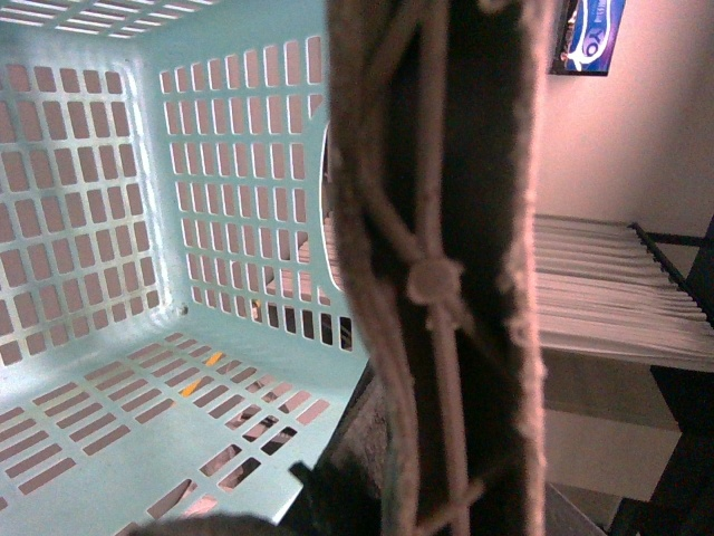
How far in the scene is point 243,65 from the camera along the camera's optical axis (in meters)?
0.276

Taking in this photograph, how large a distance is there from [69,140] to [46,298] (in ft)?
0.335

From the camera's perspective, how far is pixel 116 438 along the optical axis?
258 millimetres

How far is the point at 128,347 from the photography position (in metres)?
0.330

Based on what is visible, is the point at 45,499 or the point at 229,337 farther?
the point at 229,337

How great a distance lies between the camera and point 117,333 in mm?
325

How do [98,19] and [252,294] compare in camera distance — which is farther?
[252,294]

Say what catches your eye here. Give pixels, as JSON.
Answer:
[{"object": "knotted cord", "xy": [430, 279]}]

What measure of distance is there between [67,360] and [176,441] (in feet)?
0.359

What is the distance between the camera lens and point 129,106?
0.979ft

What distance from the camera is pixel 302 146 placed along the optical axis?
274 millimetres

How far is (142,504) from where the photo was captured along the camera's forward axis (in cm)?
22.2

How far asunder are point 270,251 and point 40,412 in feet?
0.575

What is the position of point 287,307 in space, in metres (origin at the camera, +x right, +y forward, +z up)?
(-0.050, 0.322, -0.025)

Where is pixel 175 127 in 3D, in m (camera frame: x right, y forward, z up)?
(-0.127, 0.310, 0.102)

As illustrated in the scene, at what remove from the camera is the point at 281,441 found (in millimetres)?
261

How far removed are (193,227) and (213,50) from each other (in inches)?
4.93
